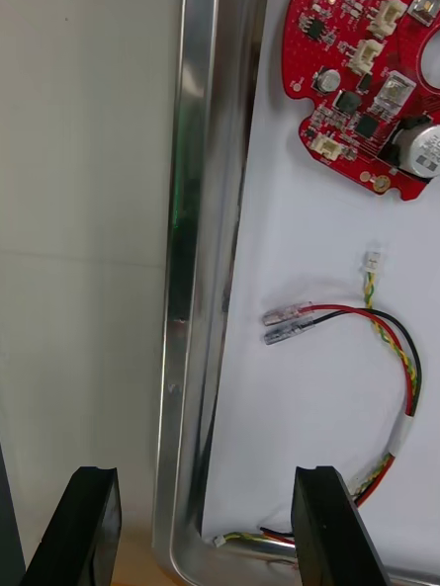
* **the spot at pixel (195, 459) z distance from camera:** 19.3 centimeters
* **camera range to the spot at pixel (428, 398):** 17.9 centimeters
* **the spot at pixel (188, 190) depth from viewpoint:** 12.7 centimeters
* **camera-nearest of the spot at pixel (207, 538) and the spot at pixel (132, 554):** the spot at pixel (207, 538)
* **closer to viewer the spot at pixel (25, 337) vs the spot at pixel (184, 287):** the spot at pixel (184, 287)
